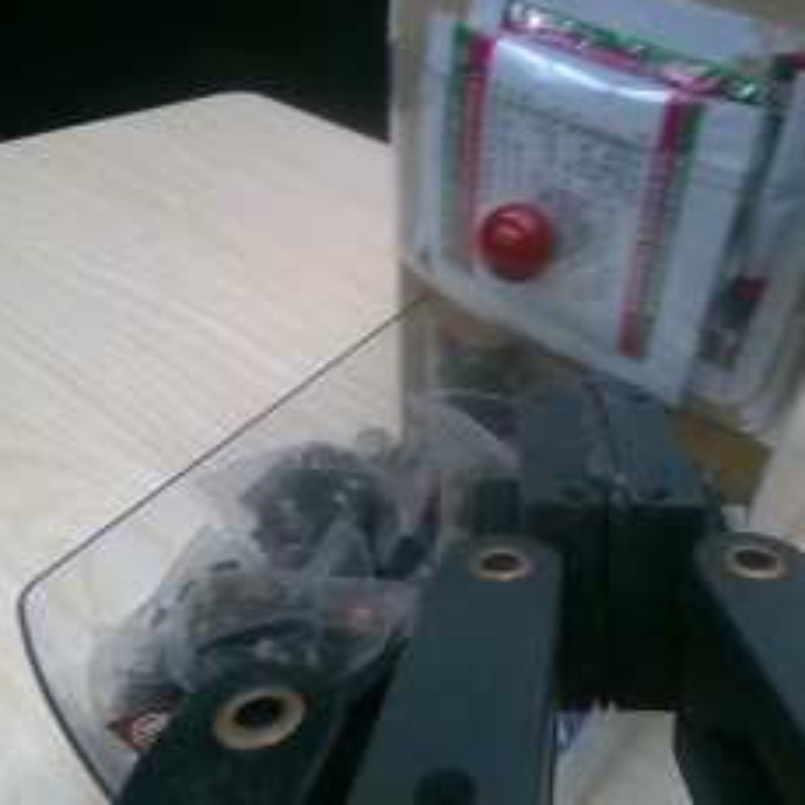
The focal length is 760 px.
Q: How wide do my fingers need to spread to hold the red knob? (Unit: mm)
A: 17
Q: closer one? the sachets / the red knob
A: red knob
